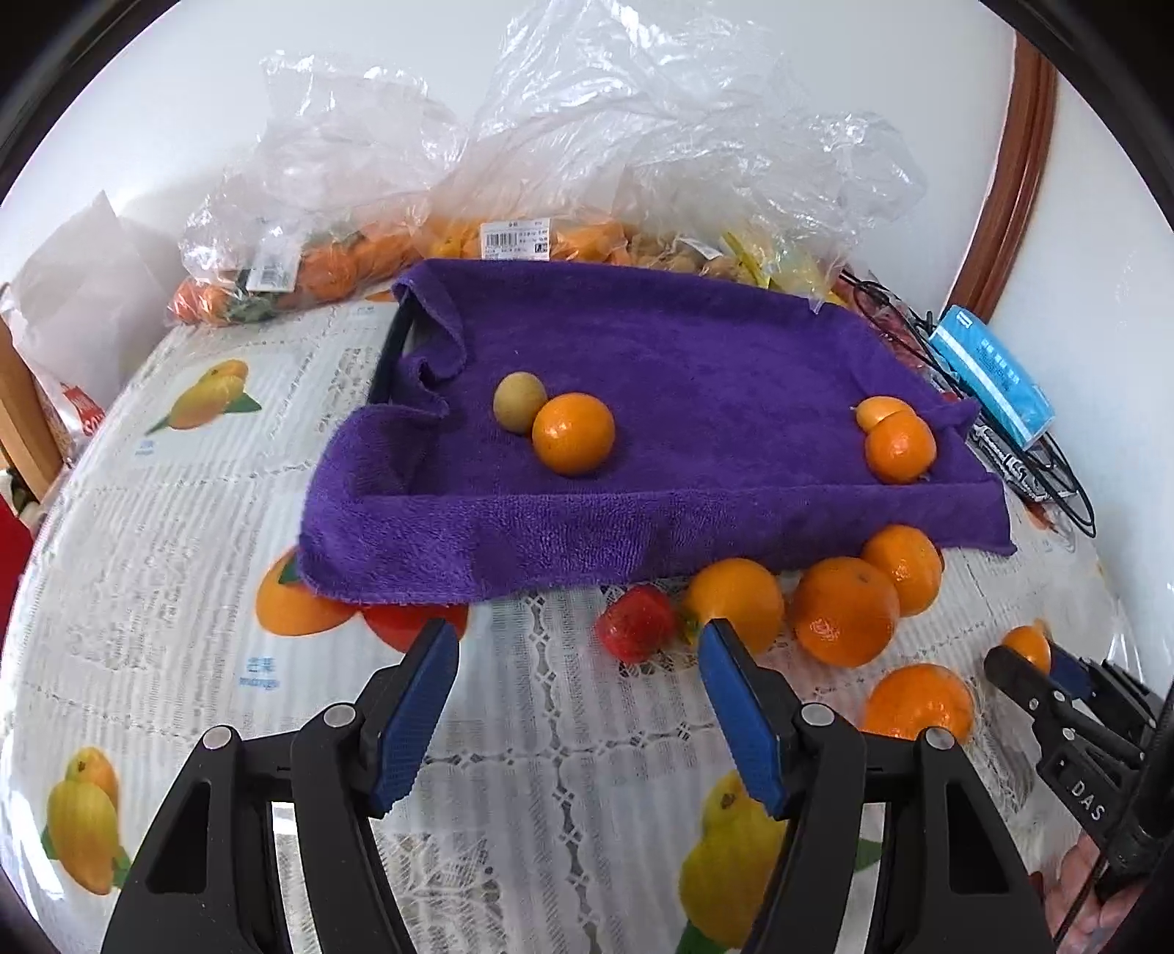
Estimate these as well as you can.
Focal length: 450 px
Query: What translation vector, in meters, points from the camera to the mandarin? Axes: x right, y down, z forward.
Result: [0.167, -0.033, 0.190]
